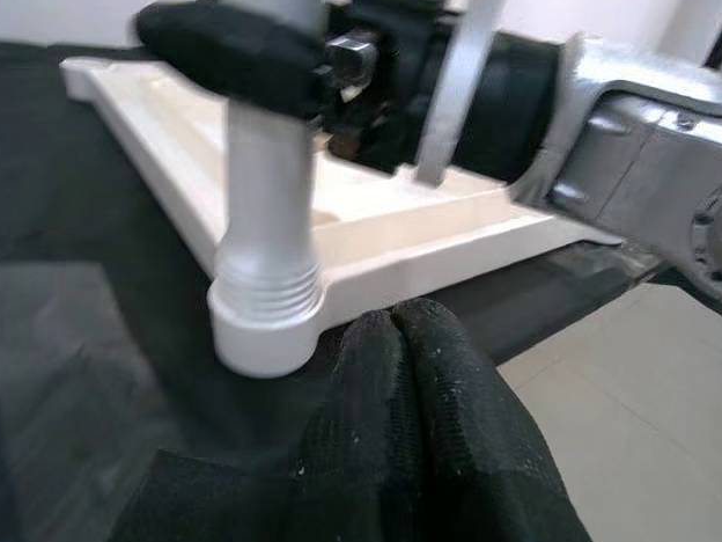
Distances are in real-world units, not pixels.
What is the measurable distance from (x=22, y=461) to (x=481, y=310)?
239 millimetres

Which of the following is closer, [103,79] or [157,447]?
[157,447]

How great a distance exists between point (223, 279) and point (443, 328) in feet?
0.49

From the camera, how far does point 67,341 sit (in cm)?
22.0

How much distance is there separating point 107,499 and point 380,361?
14.5 cm

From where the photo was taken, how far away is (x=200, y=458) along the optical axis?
0.597ft

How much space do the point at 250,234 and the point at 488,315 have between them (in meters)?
0.17

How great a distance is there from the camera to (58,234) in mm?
290

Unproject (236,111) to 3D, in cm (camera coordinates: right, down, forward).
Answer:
(-4.2, -5.4, 16.0)

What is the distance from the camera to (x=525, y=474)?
5.7 cm

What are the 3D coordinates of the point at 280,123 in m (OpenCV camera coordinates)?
(-0.027, -0.050, 0.159)

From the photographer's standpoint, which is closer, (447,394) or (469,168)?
(447,394)

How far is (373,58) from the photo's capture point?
0.455 ft

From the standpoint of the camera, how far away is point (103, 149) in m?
0.40

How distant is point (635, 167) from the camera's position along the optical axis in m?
0.13

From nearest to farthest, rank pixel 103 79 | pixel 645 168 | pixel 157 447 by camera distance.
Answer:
pixel 645 168
pixel 157 447
pixel 103 79

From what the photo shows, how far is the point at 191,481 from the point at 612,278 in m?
0.38

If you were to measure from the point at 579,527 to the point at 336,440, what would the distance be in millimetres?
31

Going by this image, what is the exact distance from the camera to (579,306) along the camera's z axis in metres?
0.33

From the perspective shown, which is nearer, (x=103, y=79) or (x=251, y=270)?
(x=251, y=270)

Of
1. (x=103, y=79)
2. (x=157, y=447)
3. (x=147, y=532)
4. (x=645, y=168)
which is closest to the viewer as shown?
(x=147, y=532)

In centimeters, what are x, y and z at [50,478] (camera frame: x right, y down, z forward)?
(-11.0, 7.3, 16.6)

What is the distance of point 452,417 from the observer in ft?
0.21
